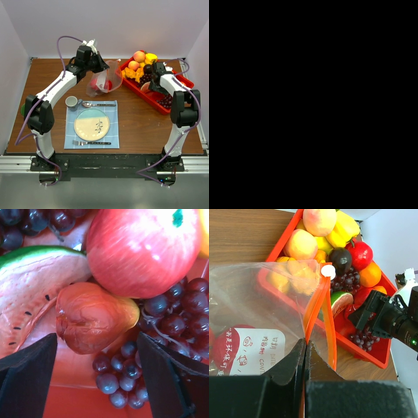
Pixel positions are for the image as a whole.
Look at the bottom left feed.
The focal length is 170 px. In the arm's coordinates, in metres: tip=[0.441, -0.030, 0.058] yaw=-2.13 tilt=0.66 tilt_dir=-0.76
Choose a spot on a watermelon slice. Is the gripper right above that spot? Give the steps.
Watermelon slice: at (12, 296)
Spot straight below the gripper: (96, 336)
Offset right in the image ≈ -0.065 m
Offset up in the image ≈ 0.036 m
Image right, in the arm's axes = (cos(yaw), sin(yaw)) = (cos(-2.13), sin(-2.13)) = (-0.531, -0.848)
Image up, in the arm's axes = (-sin(yaw), cos(yaw)) = (0.848, -0.531)
Move = offset right * image right + offset up * image up = -0.065 * (-0.531, -0.848) + 0.036 * (0.848, -0.531) = (0.065, 0.036) m
Goal = tip + move = (0.441, -0.030) + (0.065, 0.036) = (0.506, 0.006) m
Length of the move = sqrt(0.065^2 + 0.036^2) = 0.074 m
Lined up (within 0.02 m)? 0.074 >= 0.02, so no
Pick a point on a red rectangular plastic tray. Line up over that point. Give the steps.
Red rectangular plastic tray: at (77, 403)
Spot straight below the gripper: (96, 336)
Offset right in the image ≈ -0.017 m
Offset up in the image ≈ -0.082 m
Image right, in the arm's axes = (cos(yaw), sin(yaw)) = (cos(-2.13), sin(-2.13)) = (-0.531, -0.848)
Image up, in the arm's axes = (-sin(yaw), cos(yaw)) = (0.848, -0.531)
Move = offset right * image right + offset up * image up = -0.017 * (-0.531, -0.848) + (-0.082) * (0.848, -0.531) = (-0.061, 0.058) m
Goal = tip + move = (0.441, -0.030) + (-0.061, 0.058) = (0.380, 0.028) m
Length of the move = sqrt((-0.061)^2 + 0.058^2) = 0.084 m
Lined up to begin with (within 0.02 m)? 0.084 >= 0.02, so no
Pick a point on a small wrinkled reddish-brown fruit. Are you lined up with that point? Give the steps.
Small wrinkled reddish-brown fruit: at (90, 318)
Spot straight below the gripper: (96, 336)
Offset right in the image ≈ -0.007 m
Offset up in the image ≈ 0.023 m
Image right, in the arm's axes = (cos(yaw), sin(yaw)) = (cos(-2.13), sin(-2.13)) = (-0.531, -0.848)
Image up, in the arm's axes = (-sin(yaw), cos(yaw)) = (0.848, -0.531)
Move = offset right * image right + offset up * image up = -0.007 * (-0.531, -0.848) + 0.023 * (0.848, -0.531) = (0.023, -0.006) m
Goal = tip + move = (0.441, -0.030) + (0.023, -0.006) = (0.464, -0.036) m
Length of the move = sqrt(0.023^2 + (-0.006)^2) = 0.024 m
Lined up (within 0.02 m)? 0.024 >= 0.02, so no
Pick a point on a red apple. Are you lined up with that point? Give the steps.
Red apple: at (142, 248)
Spot straight below the gripper: (96, 336)
Offset right in the image ≈ 0.023 m
Offset up in the image ≈ 0.067 m
Image right, in the arm's axes = (cos(yaw), sin(yaw)) = (cos(-2.13), sin(-2.13)) = (-0.531, -0.848)
Image up, in the arm's axes = (-sin(yaw), cos(yaw)) = (0.848, -0.531)
Move = offset right * image right + offset up * image up = 0.023 * (-0.531, -0.848) + 0.067 * (0.848, -0.531) = (0.045, -0.055) m
Goal = tip + move = (0.441, -0.030) + (0.045, -0.055) = (0.486, -0.085) m
Length of the move = sqrt(0.045^2 + (-0.055)^2) = 0.071 m
Lined up (within 0.02 m)? 0.071 >= 0.02, so no
